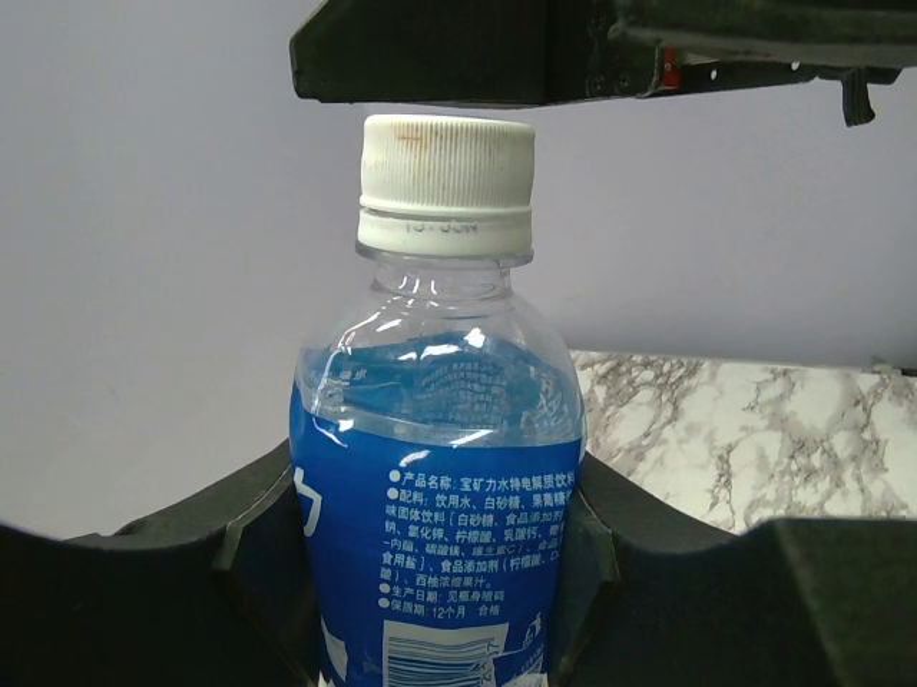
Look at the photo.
(1) Can I get the width of the white cap? I need it in mm.
Solution: 29 mm.
(2) How far are the white cap @ 447,179 and the bottle @ 437,418 from each other? I need it in mm.
Solution: 38 mm.
